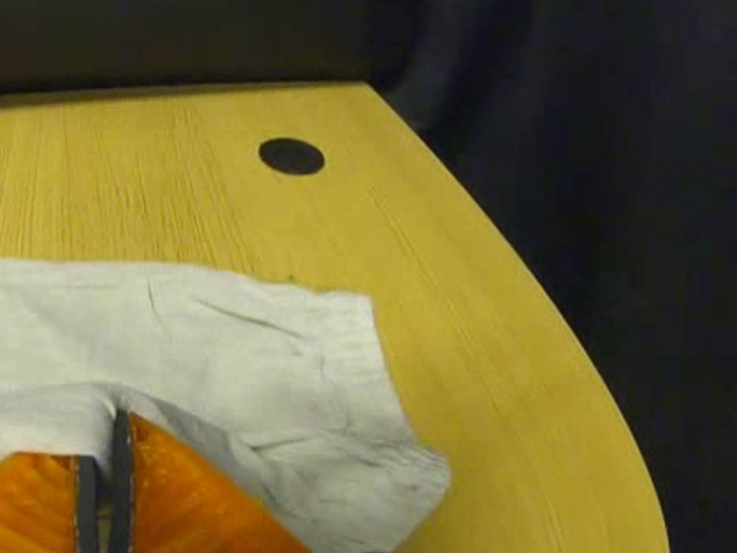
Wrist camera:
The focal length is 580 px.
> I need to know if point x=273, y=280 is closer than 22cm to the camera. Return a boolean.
False
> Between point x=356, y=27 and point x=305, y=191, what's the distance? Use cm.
23.7cm.
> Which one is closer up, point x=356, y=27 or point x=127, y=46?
Point x=127, y=46.
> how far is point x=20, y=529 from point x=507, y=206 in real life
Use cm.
59.7cm.
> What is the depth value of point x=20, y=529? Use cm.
8.1cm.
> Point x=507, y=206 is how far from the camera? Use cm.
62.1cm.
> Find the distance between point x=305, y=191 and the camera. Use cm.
43.0cm.
